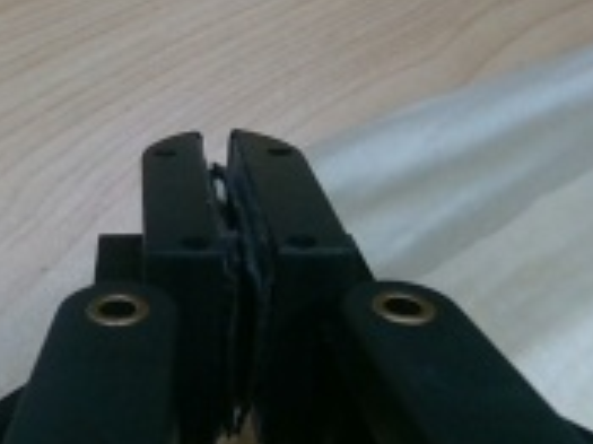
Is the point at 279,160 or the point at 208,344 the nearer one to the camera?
the point at 208,344

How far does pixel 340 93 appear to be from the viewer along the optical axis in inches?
8.46

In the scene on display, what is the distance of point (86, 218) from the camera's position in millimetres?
178

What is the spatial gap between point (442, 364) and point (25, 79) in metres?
0.16

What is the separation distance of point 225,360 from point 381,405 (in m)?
0.03

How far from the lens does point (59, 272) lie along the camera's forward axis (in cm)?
16.9

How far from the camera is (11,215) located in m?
0.17

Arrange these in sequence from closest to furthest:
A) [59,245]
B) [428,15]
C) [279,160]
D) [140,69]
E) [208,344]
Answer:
[208,344], [279,160], [59,245], [140,69], [428,15]

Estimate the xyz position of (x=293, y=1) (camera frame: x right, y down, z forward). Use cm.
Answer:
(-0.2, -6.8, 23.0)

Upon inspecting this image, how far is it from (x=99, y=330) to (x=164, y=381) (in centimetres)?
1.0

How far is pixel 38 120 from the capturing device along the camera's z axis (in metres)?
0.19

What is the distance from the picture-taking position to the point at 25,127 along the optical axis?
188 millimetres

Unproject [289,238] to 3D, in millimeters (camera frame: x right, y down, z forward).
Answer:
(-1, 2, 86)

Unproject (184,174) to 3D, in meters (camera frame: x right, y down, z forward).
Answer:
(-0.016, -0.007, 0.101)

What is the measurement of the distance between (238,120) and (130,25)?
0.05m

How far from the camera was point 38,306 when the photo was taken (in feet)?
0.54

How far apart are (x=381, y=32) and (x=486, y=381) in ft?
0.58

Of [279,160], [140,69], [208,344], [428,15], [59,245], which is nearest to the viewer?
[208,344]

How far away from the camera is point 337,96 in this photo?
8.43 inches

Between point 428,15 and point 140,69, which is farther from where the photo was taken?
point 428,15

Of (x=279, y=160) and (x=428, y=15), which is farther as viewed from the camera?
(x=428, y=15)

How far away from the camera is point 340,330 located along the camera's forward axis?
0.257 ft
